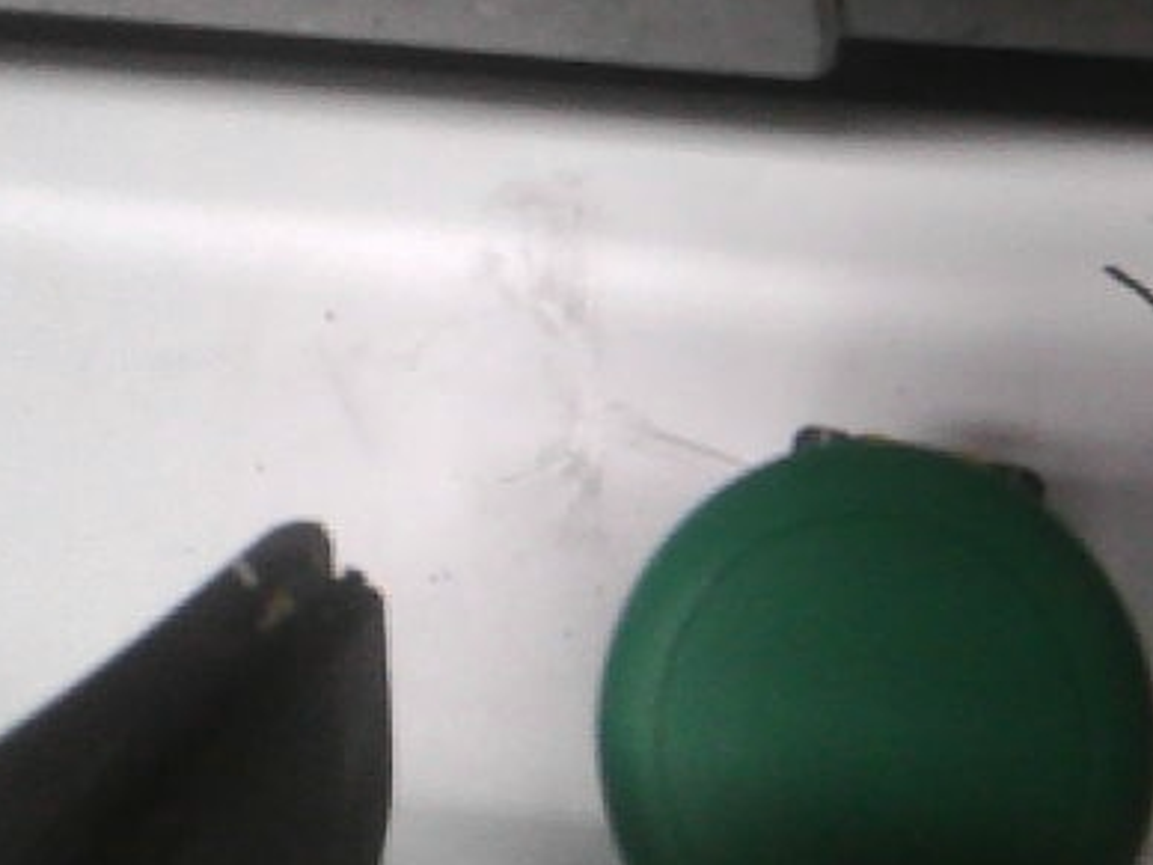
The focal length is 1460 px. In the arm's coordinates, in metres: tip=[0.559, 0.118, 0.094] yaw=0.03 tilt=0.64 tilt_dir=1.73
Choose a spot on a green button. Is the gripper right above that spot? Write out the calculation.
Green button: pixel (881, 705)
Going straight down, the gripper lands at: (800, 619)
Error right in the picture: about 0.007 m
Error up in the picture: about -0.005 m
Picture right, in the arm's axes = (cos(yaw), sin(yaw)) = (cos(0.03), sin(0.03)) = (1.000, 0.030)
Picture up, in the arm's axes = (-sin(yaw), cos(yaw)) = (-0.030, 1.000)
Move = error right * picture right + error up * picture up = 0.007 * (1.000, 0.030) + (-0.005) * (-0.030, 1.000) = (0.007, -0.005) m
Goal = tip + move = (0.559, 0.118) + (0.007, -0.005) = (0.566, 0.113) m
Distance to move = sqrt(0.007^2 + (-0.005)^2) = 0.009 m
Lined up (within 0.02 m)? 0.009 < 0.02, so yes
